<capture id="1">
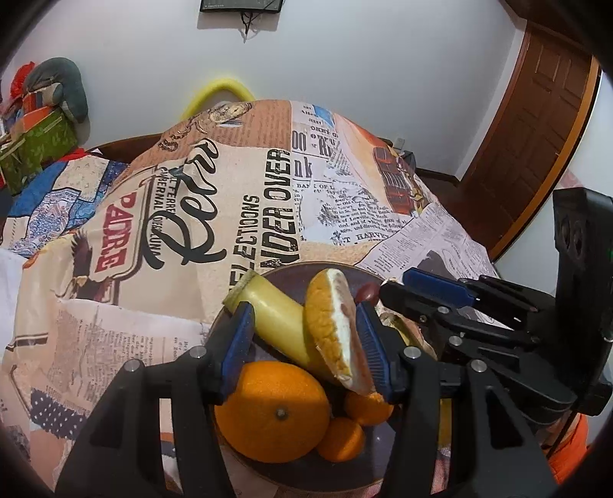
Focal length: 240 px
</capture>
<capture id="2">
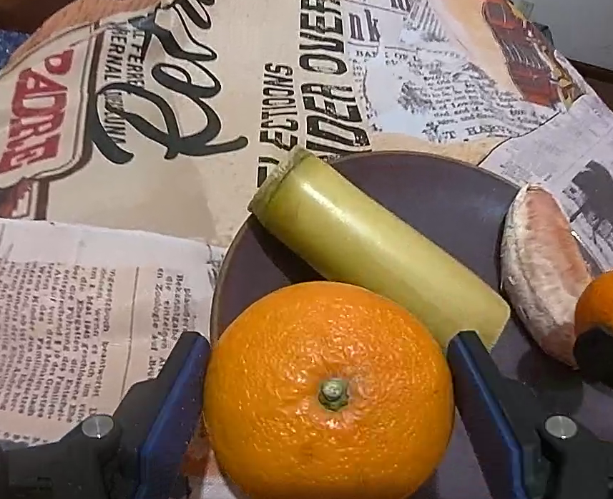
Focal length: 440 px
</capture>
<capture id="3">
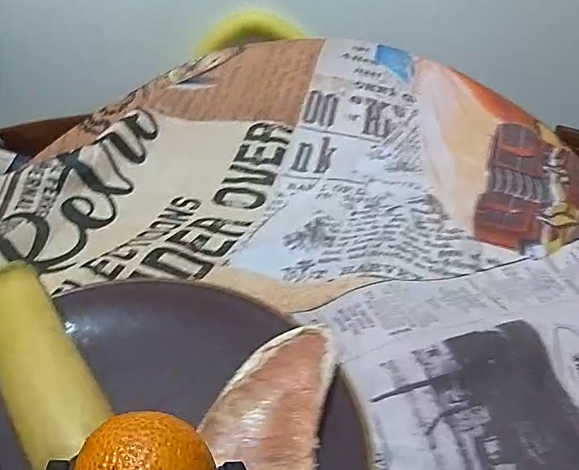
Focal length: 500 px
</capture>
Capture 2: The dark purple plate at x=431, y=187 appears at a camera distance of 8.5 inches.
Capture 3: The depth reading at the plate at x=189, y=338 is 8.2 inches.
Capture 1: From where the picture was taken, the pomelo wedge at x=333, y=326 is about 4.7 inches away.
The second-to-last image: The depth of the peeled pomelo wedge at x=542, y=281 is 6.9 inches.
